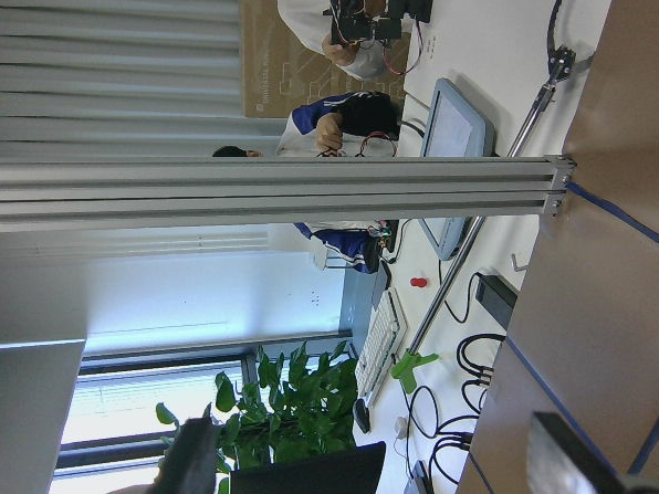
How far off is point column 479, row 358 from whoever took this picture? about 92 cm
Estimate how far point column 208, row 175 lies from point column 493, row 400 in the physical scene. about 54 cm
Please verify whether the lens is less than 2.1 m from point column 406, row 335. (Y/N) Y
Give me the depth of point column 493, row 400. about 76 cm
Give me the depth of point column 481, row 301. about 86 cm
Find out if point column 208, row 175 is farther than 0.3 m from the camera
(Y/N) Y
